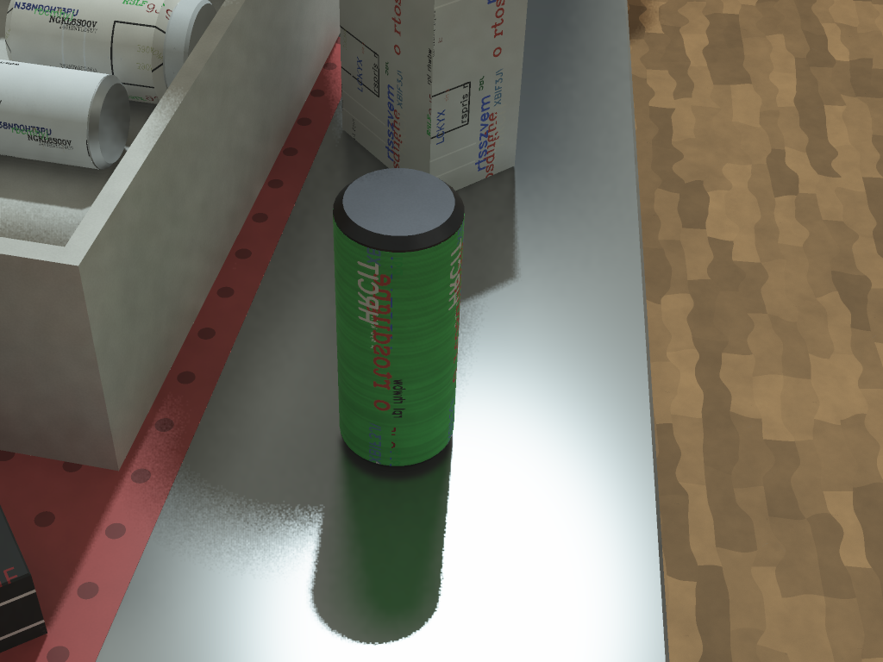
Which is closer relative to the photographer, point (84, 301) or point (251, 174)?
point (84, 301)

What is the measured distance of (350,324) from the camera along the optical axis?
56.6 centimetres

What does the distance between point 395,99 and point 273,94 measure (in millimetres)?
71

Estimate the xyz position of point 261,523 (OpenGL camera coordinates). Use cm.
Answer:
(-7.8, -8.4, -59.3)

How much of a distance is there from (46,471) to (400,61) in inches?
11.23

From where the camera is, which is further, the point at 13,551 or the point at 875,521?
the point at 875,521

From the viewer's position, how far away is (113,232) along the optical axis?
562 millimetres

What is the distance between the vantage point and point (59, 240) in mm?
727

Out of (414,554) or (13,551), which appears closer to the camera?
(13,551)

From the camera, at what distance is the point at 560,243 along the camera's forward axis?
74.3 centimetres

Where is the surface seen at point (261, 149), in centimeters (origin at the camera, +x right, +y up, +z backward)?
(-10.0, 10.1, -75.9)

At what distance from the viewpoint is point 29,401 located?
0.592m

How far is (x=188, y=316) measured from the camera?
677 mm

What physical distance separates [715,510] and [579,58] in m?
0.898

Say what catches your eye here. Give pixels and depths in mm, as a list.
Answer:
- can (397, 314): 551 mm

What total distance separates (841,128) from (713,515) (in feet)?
2.981

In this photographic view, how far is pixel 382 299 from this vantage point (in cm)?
54.7

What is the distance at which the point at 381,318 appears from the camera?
55.4cm
